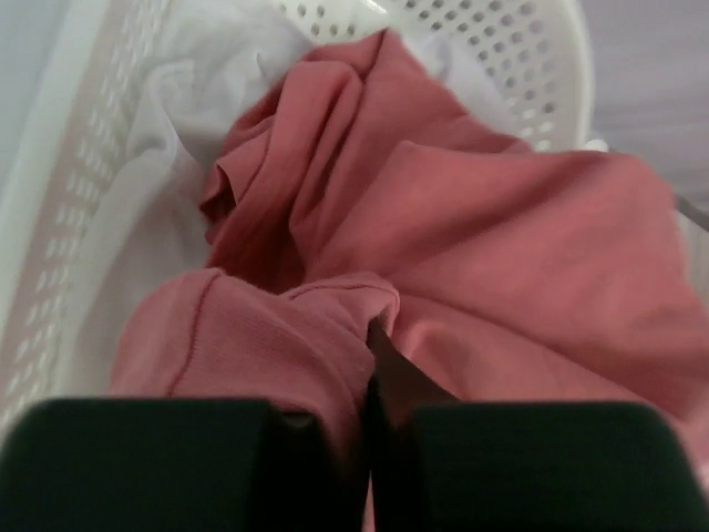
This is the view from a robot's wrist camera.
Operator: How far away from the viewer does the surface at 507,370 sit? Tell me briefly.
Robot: It's 15.6 cm away.
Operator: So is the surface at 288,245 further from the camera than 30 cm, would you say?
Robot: Nope
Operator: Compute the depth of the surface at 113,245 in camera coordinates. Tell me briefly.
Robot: Somewhere near 19.4 cm.
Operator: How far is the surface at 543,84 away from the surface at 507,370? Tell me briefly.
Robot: Around 19.3 cm.
